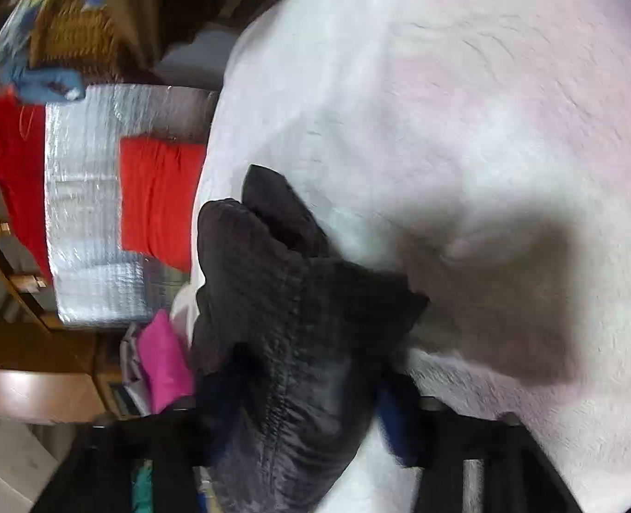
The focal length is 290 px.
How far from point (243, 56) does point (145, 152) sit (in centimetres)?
50.2

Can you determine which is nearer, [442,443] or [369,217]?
[442,443]

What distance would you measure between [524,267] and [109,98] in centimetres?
102.5

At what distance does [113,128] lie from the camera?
26.56 inches

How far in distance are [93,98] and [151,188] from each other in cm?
39.2

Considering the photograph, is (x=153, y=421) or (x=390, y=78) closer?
(x=153, y=421)

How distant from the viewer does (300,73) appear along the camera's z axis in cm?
21.5

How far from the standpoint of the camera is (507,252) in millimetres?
81

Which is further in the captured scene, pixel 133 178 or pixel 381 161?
pixel 133 178

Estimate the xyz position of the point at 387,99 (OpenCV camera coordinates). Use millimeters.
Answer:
(38, -83, 130)

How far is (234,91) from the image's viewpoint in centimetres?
40.1

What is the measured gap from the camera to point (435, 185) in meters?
0.109

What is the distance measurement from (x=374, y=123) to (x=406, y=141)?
0.089 ft

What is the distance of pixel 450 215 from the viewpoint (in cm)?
10.3

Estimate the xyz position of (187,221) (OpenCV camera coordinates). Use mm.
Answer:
(-347, -99, 718)

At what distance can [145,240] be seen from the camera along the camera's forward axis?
82.0 cm

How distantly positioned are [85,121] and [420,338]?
3.381ft

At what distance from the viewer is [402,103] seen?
0.122m

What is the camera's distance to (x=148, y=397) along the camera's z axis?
0.543 m

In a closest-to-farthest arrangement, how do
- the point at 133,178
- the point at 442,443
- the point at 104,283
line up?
the point at 442,443 → the point at 133,178 → the point at 104,283

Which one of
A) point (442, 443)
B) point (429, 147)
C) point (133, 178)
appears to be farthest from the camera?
point (133, 178)

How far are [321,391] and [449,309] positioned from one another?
5.7 centimetres

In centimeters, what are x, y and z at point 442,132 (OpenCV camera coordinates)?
(5.4, -5.3, 10.5)
